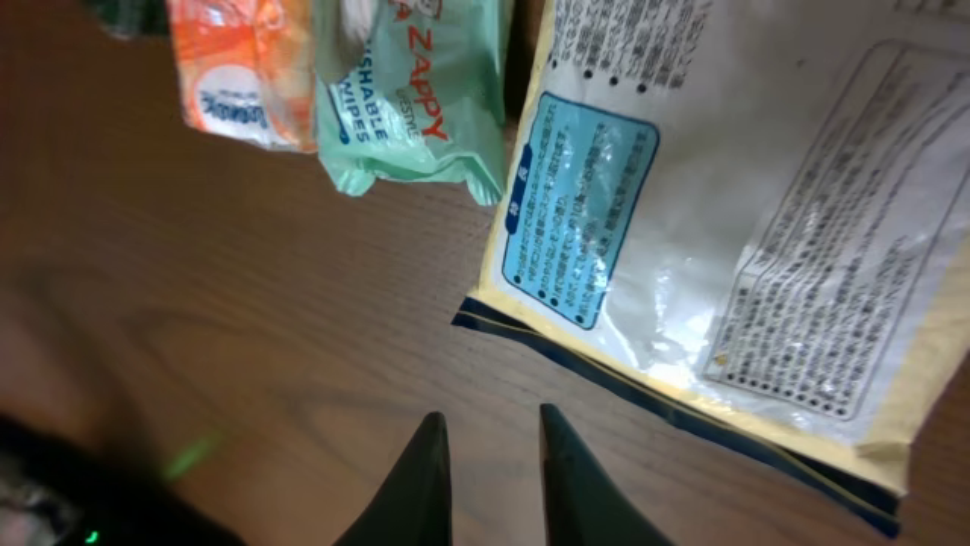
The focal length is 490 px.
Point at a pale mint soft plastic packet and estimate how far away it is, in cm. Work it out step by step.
Position in the image: (413, 111)
Edge pixels: (316, 96), (501, 102)
Size in the image = √((501 - 316)² + (102 - 96)²) = 185 px
True size ≈ 5.0 cm
Depth = focal length × true size / size in the image = 490 × 5.0 / 185 = 13.2 cm
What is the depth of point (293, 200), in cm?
20.6
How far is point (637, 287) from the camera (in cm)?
12.5
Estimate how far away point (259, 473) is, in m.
0.303
